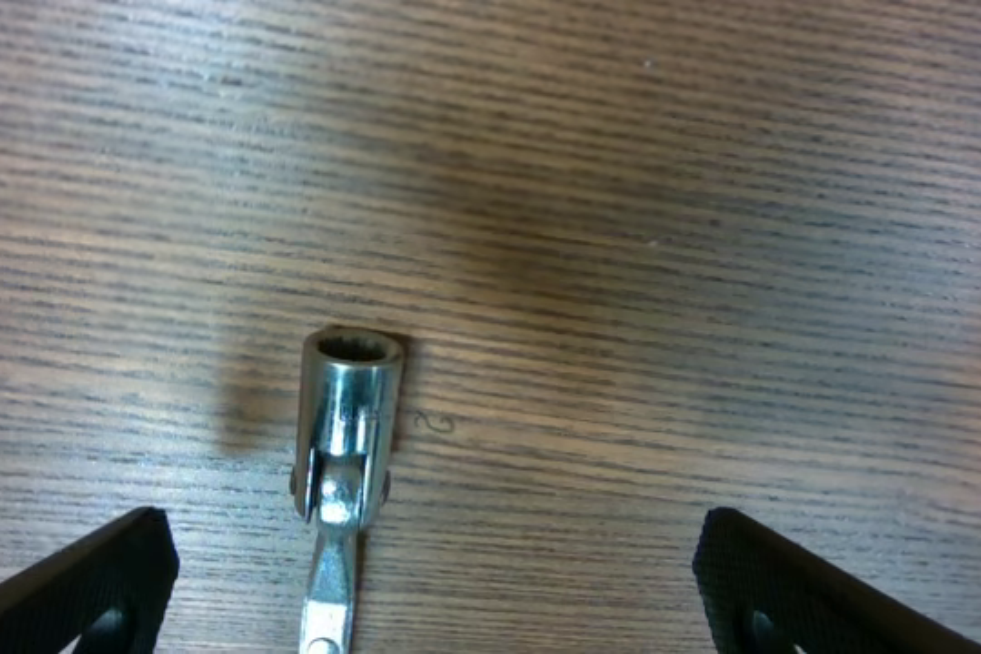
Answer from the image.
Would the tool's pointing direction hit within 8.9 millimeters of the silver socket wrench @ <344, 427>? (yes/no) no
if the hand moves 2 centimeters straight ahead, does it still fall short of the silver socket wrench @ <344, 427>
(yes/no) no
